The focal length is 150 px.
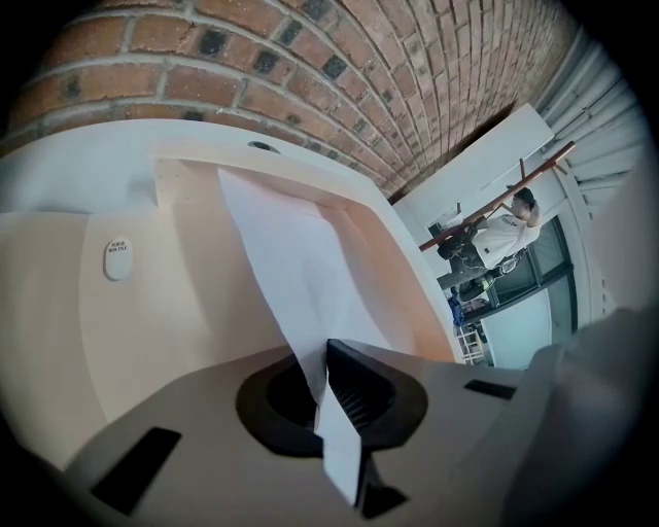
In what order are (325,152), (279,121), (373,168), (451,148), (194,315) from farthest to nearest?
(451,148)
(373,168)
(325,152)
(279,121)
(194,315)

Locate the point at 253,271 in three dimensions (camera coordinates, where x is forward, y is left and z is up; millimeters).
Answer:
(120, 60, -7)

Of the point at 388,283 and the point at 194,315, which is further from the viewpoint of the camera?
the point at 388,283

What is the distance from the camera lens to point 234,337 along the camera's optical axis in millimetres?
81

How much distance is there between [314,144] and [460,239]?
0.701 meters

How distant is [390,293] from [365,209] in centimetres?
9.5

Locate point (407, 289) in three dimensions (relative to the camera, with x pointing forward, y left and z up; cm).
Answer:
(15.0, -8.3, -2.8)

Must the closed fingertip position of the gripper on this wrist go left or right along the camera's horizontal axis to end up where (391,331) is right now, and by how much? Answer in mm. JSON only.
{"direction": "right", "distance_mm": 61}

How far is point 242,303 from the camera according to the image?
4.21 inches

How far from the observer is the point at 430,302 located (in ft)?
0.473

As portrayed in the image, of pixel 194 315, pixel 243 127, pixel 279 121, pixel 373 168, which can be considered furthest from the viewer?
pixel 373 168

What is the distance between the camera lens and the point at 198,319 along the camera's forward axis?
7.2cm

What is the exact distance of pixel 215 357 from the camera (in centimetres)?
6.8

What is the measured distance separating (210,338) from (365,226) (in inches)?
6.49

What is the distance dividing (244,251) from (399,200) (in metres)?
1.221

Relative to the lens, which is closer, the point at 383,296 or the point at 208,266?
the point at 208,266

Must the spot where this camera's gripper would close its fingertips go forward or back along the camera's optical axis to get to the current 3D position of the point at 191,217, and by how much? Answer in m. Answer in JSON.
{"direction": "back", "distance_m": 0.021}

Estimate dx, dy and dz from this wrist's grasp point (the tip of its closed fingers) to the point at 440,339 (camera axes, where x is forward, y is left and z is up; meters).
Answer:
(0.028, -0.115, -0.030)

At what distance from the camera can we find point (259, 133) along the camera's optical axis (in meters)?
0.232

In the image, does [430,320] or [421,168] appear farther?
[421,168]

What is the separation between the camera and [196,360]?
0.200 ft

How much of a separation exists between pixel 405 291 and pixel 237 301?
0.152m

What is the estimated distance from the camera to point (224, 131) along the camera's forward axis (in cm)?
16.4

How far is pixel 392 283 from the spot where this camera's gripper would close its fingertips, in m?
0.084

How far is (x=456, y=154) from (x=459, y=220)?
75.5 cm

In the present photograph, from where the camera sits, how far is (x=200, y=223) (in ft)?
0.318

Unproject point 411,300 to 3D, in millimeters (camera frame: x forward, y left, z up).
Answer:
(148, -87, -39)
